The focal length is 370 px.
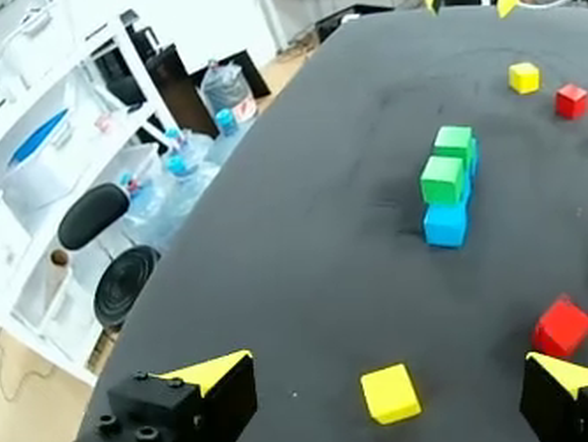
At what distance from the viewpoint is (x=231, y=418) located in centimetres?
9.5

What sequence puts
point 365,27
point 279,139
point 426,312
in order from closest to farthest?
point 426,312
point 279,139
point 365,27

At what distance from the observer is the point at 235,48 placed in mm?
2648

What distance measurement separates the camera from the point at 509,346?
22.3 cm

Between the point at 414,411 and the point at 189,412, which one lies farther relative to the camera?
the point at 414,411

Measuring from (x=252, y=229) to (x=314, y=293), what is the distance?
0.124 m

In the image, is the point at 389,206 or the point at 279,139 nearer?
the point at 389,206

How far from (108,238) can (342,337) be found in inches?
48.21

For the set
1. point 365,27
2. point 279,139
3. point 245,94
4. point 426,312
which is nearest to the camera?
point 426,312

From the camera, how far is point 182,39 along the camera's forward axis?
2222 millimetres

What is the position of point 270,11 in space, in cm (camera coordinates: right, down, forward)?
(-29.3, -175.1, 279.4)

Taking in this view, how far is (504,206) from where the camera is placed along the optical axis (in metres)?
0.304

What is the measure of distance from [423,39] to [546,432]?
69.5cm

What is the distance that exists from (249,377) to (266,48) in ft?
10.507

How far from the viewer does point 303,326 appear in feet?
1.015

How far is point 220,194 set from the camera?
1.617 ft

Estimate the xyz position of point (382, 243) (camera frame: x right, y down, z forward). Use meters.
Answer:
(0.081, 0.021, 0.333)

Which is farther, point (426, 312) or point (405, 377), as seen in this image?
point (426, 312)

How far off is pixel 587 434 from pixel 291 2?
3616mm

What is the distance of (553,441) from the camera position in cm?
6.2

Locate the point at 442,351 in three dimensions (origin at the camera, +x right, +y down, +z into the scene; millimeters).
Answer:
(106, 97, 245)

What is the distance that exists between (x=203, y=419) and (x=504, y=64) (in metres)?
0.589

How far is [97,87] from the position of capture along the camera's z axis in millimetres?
1724
